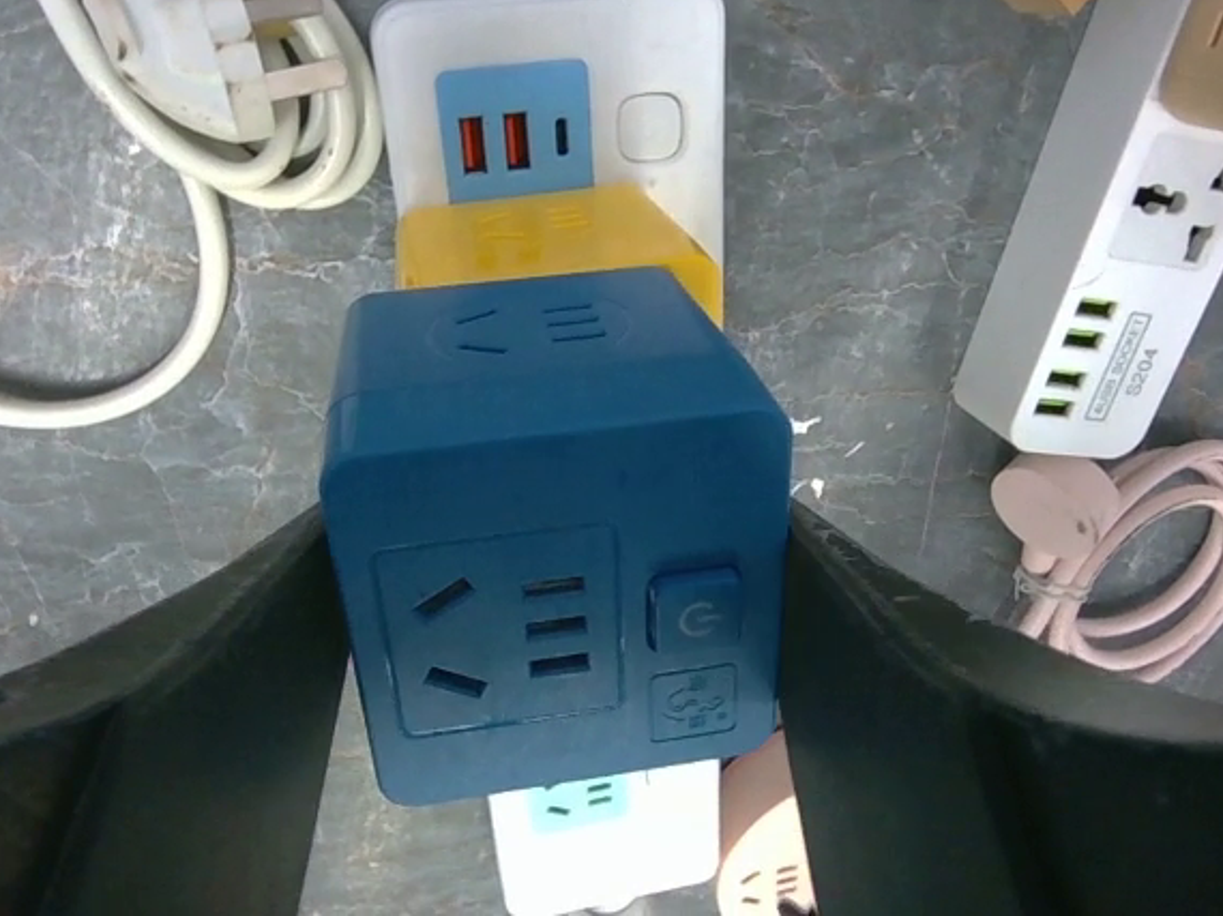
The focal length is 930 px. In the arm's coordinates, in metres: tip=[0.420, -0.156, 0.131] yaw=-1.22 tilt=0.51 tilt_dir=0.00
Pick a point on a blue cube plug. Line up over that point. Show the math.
Blue cube plug: pixel (563, 434)
Spot straight below the gripper: (555, 520)
Gap right in the image ≈ -0.004 m
Gap up in the image ≈ 0.028 m
Image right, in the arm's axes = (cos(yaw), sin(yaw)) = (cos(-1.22), sin(-1.22)) = (0.344, -0.939)
Image up, in the arm's axes = (-sin(yaw), cos(yaw)) = (0.939, 0.344)
Move = gap right × image right + gap up × image up = -0.004 × (0.344, -0.939) + 0.028 × (0.939, 0.344) = (0.025, 0.013) m
New position = tip + move = (0.420, -0.156) + (0.025, 0.013) = (0.445, -0.143) m
Length of the move = √(0.025² + 0.013²) = 0.028 m
Lined up to begin with (within 0.02 m)? 0.028 ≥ 0.02, so no
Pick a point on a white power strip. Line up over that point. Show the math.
White power strip: pixel (1144, 191)
Spot straight below the gripper: (555, 520)
Gap right in the image ≈ 0.175 m
Gap up in the image ≈ 0.030 m
Image right, in the arm's axes = (cos(yaw), sin(yaw)) = (cos(-1.22), sin(-1.22)) = (0.344, -0.939)
Image up, in the arm's axes = (-sin(yaw), cos(yaw)) = (0.939, 0.344)
Move = gap right × image right + gap up × image up = 0.175 × (0.344, -0.939) + 0.030 × (0.939, 0.344) = (0.088, -0.154) m
New position = tip + move = (0.420, -0.156) + (0.088, -0.154) = (0.508, -0.310) m
Length of the move = √(0.088² + (-0.154)²) = 0.177 m
Lined up to begin with (within 0.02 m)? 0.177 ≥ 0.02, so no
